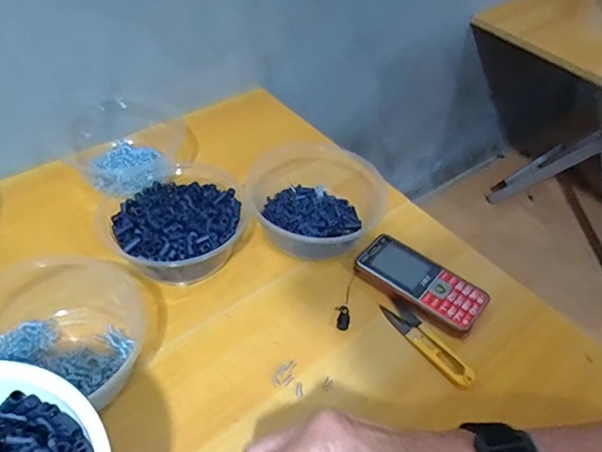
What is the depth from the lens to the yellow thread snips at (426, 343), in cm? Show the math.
Edge pixels: (382, 304), (465, 388)
True size across the view: about 10.7 cm
Size in the image = sqrt((465 - 382)^2 + (388 - 304)^2) = 118 px
Focal length: about 500 px
Distance from the camera = focal length * true size / size in the image = 500 * 10.7 / 118 = 45.3 cm
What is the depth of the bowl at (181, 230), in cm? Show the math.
Edge pixels: (98, 218), (246, 218)
True size across the view: about 14.4 cm
Size in the image = 246 - 98 = 148 px
Distance from the camera = focal length * true size / size in the image = 500 * 14.4 / 148 = 48.6 cm
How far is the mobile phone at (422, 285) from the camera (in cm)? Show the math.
Edge pixels: (364, 249), (478, 319)
True size across the view: about 13.1 cm
Size in the image = sqrt((478 - 364)^2 + (319 - 249)^2) = 134 px
Distance from the camera = focal length * true size / size in the image = 500 * 13.1 / 134 = 48.9 cm
